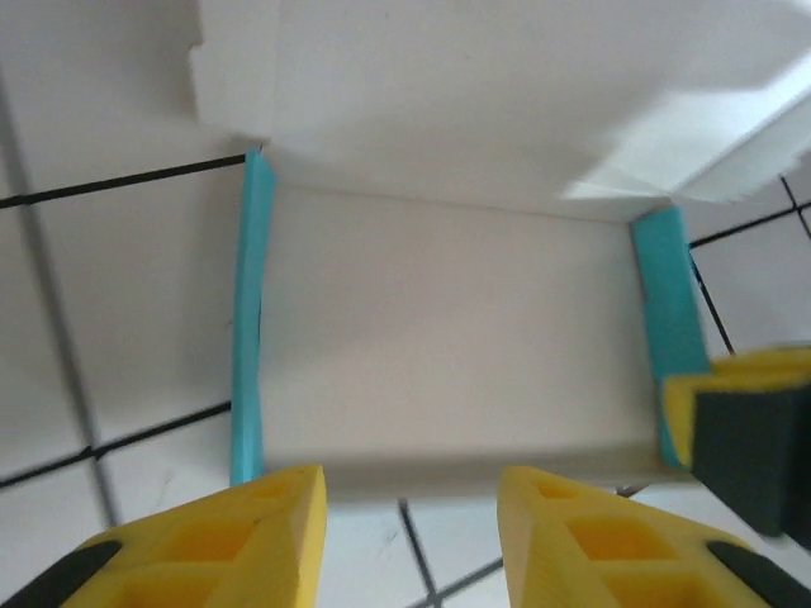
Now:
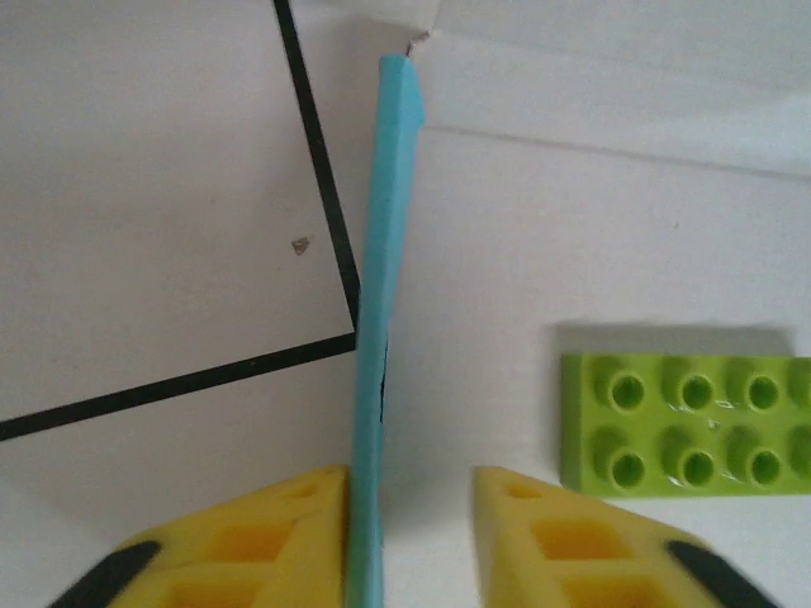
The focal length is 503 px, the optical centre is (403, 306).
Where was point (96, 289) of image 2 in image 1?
out of view
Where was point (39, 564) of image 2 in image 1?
out of view
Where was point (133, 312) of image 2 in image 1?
out of view
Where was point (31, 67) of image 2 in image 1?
out of view
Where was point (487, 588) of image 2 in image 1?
on the gripper
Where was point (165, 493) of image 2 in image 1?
out of view
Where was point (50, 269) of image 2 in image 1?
out of view
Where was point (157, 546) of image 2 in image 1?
on the gripper
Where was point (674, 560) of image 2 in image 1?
on the gripper
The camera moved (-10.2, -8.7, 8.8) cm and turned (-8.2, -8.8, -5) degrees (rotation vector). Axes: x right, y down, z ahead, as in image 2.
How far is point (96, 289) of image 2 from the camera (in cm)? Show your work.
Match in image 1: out of view, so can't triangulate
Depth by eye ~ 10.6 cm
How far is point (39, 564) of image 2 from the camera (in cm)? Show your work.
Match in image 1: out of view, so can't triangulate
Depth by eye ~ 10.1 cm
